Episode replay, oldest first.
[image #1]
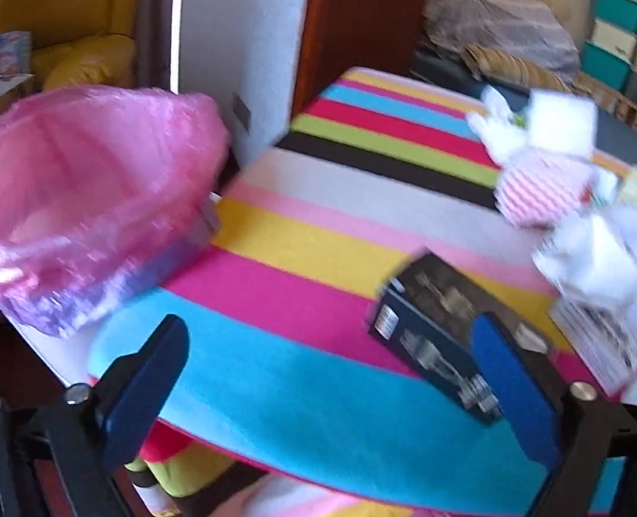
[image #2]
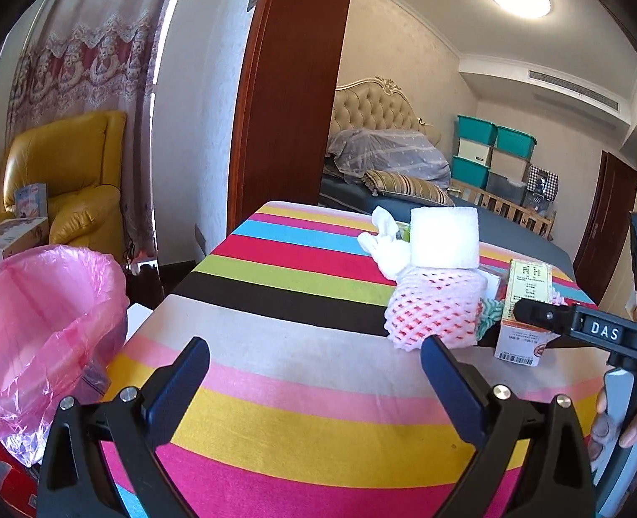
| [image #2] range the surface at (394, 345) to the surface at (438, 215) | 11.4 cm. |
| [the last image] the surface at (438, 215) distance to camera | 19.8 cm. |
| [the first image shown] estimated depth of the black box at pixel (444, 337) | 14.3 cm. |
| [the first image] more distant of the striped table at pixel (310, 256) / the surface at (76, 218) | The surface at (76, 218). |
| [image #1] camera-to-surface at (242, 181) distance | 27.2 cm. |
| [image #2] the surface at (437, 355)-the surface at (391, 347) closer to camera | The surface at (437, 355). |
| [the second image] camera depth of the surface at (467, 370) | 7.8 cm. |
